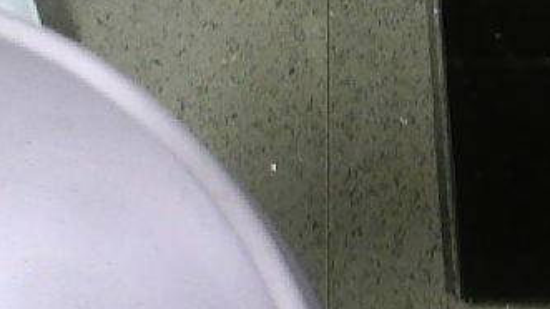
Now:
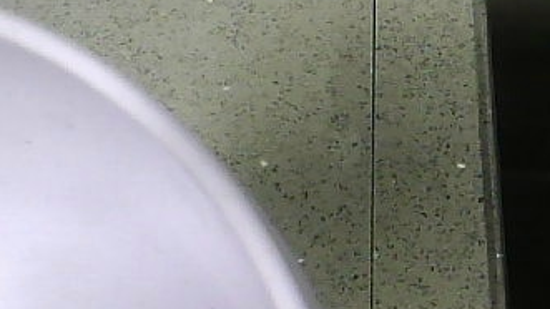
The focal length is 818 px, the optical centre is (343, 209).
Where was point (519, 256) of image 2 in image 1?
[453, 9]
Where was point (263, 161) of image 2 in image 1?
out of view
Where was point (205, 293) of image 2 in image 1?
moved
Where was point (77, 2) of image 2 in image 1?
out of view
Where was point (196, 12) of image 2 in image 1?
out of view
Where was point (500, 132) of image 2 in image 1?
out of view
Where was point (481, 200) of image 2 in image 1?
out of view
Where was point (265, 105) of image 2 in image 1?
out of view
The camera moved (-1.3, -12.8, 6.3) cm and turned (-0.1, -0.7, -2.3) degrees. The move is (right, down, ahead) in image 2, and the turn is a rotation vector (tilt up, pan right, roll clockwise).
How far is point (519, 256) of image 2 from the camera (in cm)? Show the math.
Match in image 1: (453, 9)
Lens distortion: small
With the camera's turn undone = (453, 9) rotated by (0.1, 0.7, 2.3) degrees = (471, 12)
Disparity in y = 12 - 256 = -244 px
Pixels from centre = 12 - 209 = -197 px
Depth = (focal length * move down - pixels from centre * move ahead) / disparity = (818 * (-12.8) - (-197) * 6.3) / (-244) = (-10470.4 - (-1241.1)) / (-244) = -9229.3 / (-244) = 37.8 cm
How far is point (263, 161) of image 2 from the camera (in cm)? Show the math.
Match in image 1: out of view, so can't triangulate
Depth by eye: about 40.8 cm
